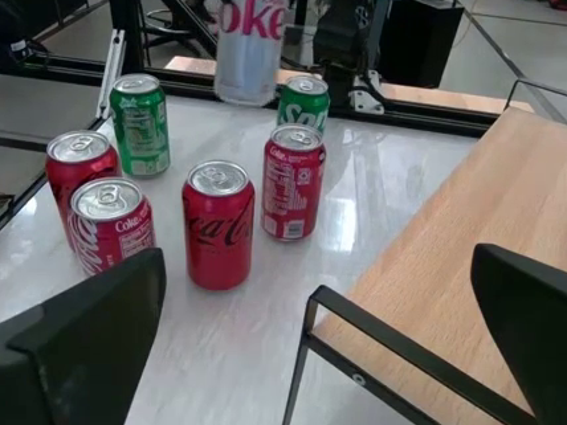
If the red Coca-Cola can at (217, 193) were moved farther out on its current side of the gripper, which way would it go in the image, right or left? left
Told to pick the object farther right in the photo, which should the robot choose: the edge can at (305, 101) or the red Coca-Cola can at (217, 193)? the edge can
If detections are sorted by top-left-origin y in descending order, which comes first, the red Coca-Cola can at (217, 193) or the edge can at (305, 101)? the red Coca-Cola can
